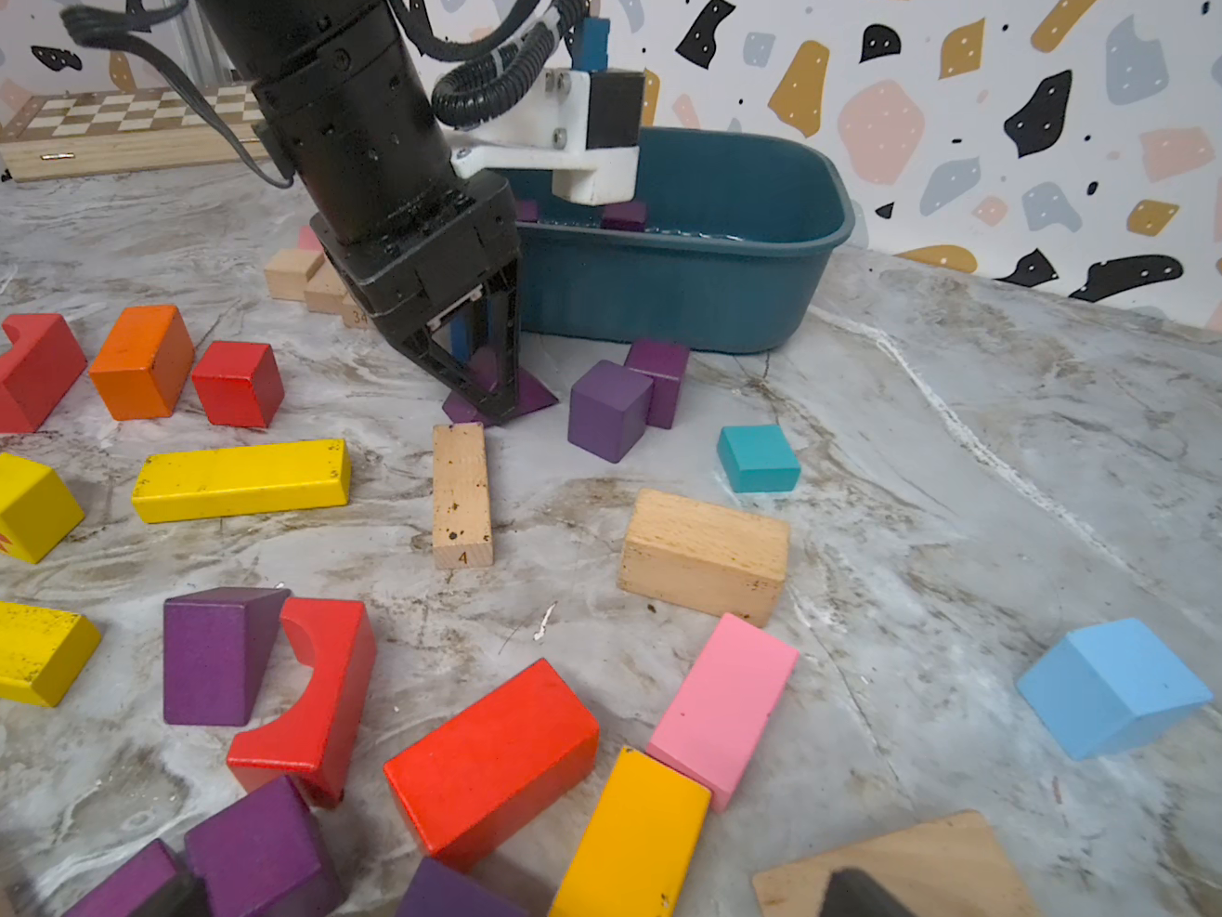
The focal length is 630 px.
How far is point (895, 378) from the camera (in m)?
0.35
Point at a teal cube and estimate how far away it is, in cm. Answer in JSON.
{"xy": [758, 457], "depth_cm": 28.7}
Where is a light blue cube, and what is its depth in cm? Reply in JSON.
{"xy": [1111, 689], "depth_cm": 19.4}
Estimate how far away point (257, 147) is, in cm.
55.1
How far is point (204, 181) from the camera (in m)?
0.53
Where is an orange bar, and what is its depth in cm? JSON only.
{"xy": [510, 755], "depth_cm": 18.1}
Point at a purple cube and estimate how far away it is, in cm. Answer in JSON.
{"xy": [256, 852], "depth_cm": 16.5}
